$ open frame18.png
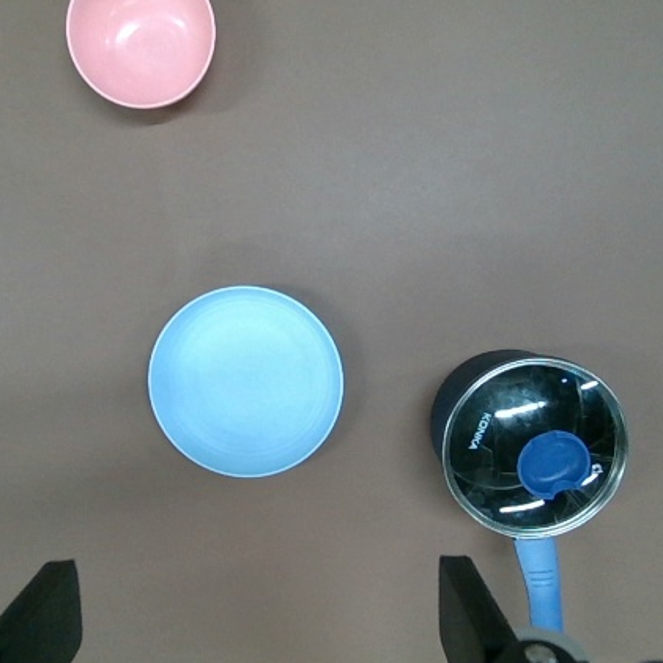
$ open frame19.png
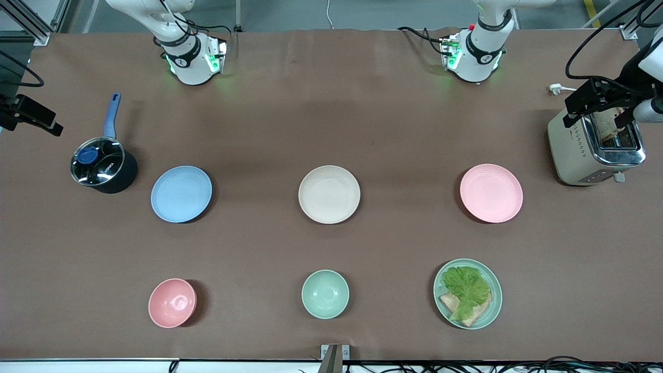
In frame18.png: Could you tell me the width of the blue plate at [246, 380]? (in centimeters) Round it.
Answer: I'd say 20 centimeters.
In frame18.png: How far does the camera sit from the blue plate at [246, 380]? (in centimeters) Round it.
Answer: Its depth is about 64 centimeters.
